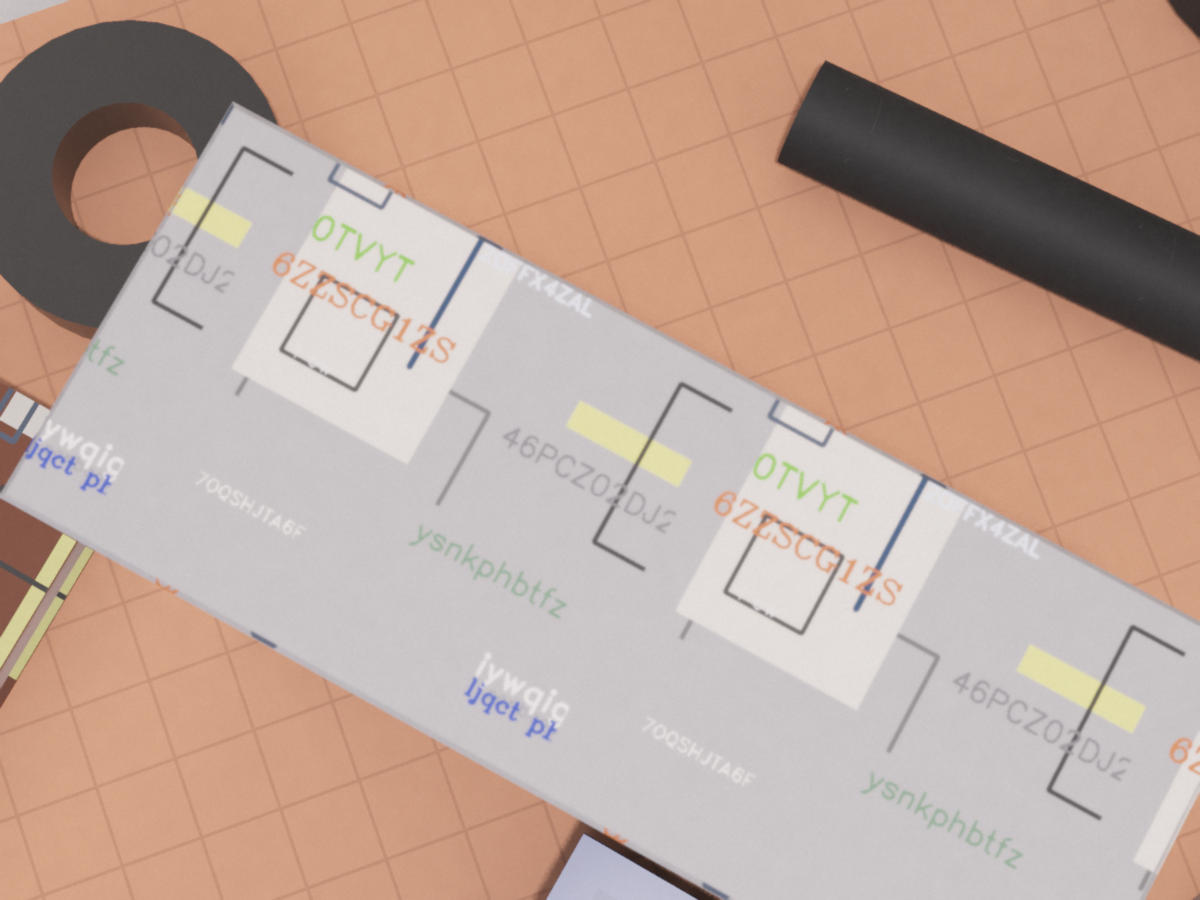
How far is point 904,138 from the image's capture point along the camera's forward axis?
518 millimetres

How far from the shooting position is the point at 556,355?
1.058 ft

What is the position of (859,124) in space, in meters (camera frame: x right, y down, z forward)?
(0.056, -0.070, 0.518)

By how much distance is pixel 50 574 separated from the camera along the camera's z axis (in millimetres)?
510

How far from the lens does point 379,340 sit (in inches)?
12.71

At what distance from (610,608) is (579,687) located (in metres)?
0.011

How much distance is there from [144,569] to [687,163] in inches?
9.93

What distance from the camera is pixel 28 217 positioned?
1.711 feet

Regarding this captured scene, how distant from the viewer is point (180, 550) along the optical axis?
319mm

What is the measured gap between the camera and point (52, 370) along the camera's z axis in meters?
0.536

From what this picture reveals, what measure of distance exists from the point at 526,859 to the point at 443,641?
0.697 feet

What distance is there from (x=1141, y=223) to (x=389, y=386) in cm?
24.6

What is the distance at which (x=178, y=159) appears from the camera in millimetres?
543

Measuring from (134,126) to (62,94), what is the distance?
0.022 metres

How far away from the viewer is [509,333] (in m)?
0.323

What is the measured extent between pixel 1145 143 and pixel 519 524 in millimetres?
274

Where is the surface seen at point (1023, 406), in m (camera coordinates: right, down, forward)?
(0.094, -0.010, 0.535)

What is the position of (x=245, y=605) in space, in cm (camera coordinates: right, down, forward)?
(-4.7, 2.1, 31.7)
